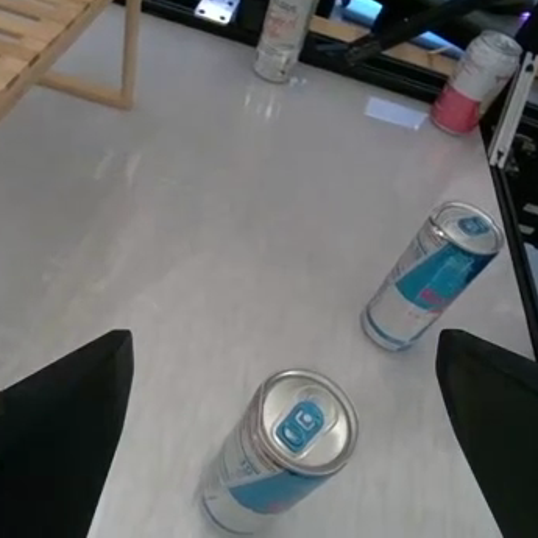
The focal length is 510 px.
Camera-wise, the red-sided can at <487, 64> or the slim silver canned beverage at <293, 437>, which is closer?
The slim silver canned beverage.
Width across the red-sided can at <487, 64>, please. Use mm.
62 mm.
The white can at <286, 46> — depth in mm?
636 mm.
